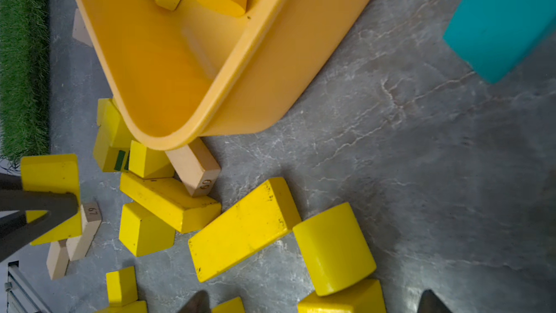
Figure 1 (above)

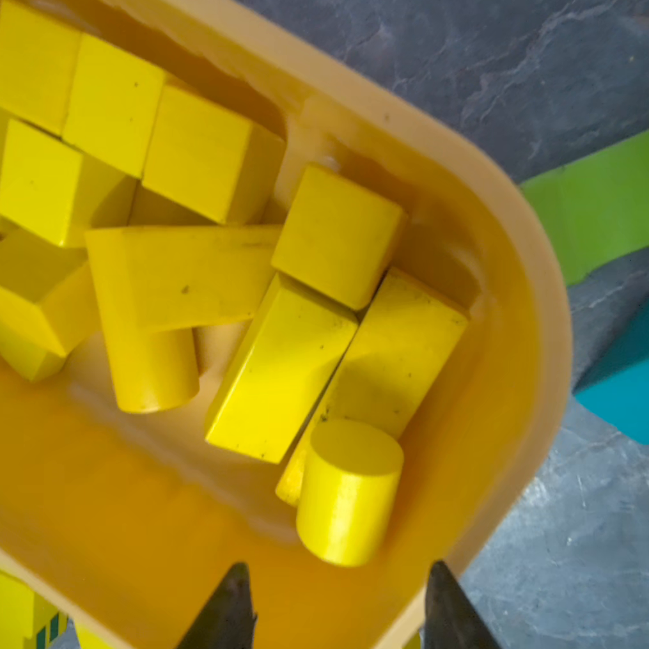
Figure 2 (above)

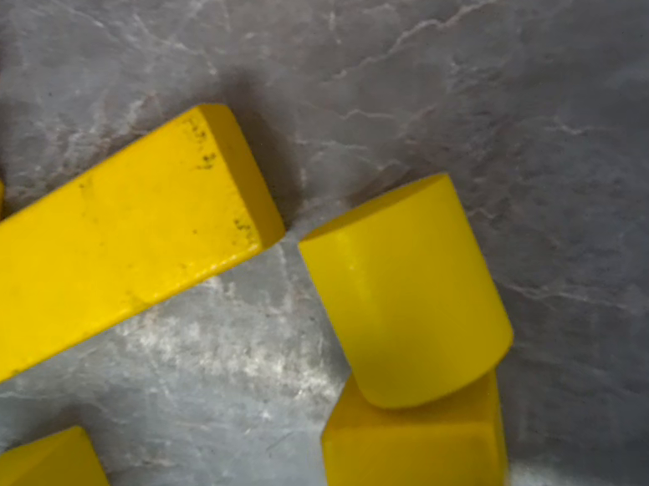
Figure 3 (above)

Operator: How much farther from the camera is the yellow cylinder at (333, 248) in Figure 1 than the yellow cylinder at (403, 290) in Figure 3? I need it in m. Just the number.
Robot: 0.030
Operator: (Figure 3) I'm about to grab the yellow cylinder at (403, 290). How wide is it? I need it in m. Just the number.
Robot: 0.028
